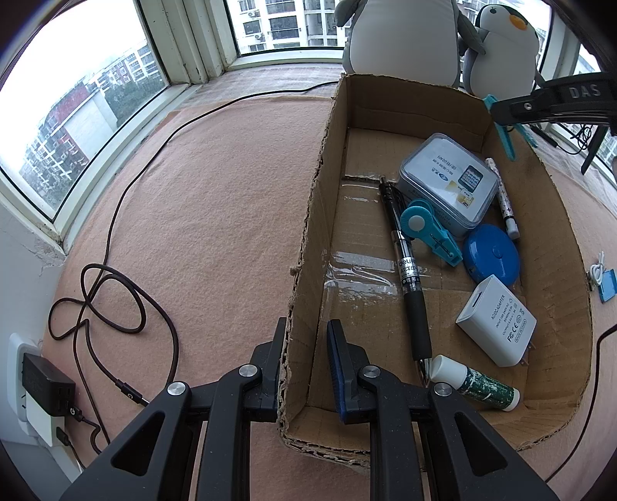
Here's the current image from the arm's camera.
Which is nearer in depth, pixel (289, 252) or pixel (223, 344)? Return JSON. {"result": "pixel (223, 344)"}
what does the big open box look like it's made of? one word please cardboard
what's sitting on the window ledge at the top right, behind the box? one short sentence it's a pair of penguin plush toys.
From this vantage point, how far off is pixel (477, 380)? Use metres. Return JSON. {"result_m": 0.093}
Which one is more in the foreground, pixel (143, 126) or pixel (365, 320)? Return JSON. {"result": "pixel (365, 320)"}
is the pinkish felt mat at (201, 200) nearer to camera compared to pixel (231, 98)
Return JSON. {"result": true}
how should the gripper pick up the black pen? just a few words grip across its barrel, lift straight up
